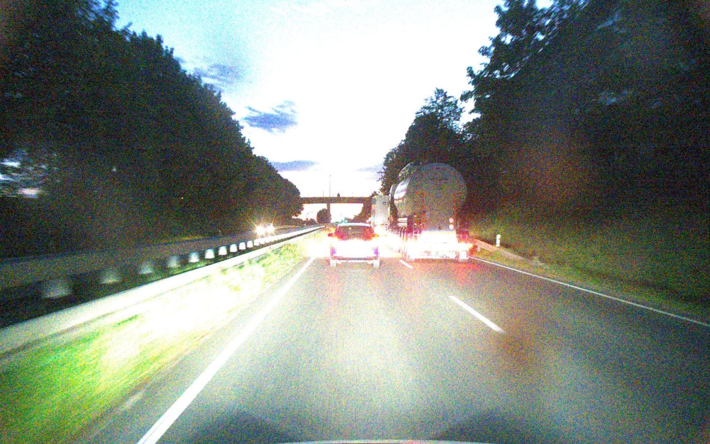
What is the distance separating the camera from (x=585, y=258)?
21.6m

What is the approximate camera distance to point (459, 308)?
10780mm

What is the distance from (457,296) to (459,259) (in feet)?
34.3

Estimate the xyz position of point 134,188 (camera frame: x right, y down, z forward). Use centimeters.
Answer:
(-1686, -213, 4446)

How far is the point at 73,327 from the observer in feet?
17.6

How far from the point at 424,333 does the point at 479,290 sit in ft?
18.1

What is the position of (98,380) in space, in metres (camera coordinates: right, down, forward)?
(-2.12, 1.25, 4.81)

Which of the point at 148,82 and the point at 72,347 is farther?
the point at 148,82

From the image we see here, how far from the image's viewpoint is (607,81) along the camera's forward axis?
25.8 m

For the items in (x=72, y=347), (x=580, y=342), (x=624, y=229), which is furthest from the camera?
(x=624, y=229)

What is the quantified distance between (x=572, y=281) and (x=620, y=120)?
1269cm

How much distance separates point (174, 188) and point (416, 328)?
169ft

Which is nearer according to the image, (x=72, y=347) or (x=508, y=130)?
(x=72, y=347)

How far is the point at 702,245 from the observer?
56.9ft

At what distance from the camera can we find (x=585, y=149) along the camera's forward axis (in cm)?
2568

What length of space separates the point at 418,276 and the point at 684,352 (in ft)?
32.3

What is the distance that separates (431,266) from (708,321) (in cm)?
1158

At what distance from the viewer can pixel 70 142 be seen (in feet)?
115

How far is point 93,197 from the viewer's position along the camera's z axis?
39449mm

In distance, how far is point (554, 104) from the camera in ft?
92.1

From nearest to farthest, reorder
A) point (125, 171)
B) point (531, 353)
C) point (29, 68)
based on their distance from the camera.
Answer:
point (531, 353)
point (29, 68)
point (125, 171)

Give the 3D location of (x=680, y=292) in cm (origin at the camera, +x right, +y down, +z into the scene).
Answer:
(743, 163, 1385)

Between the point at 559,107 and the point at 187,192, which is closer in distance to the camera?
the point at 559,107
